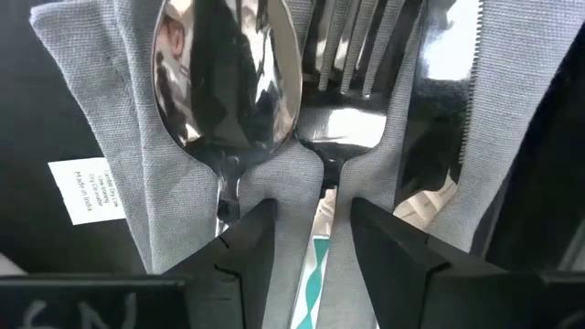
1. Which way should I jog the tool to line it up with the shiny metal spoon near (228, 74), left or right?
Left
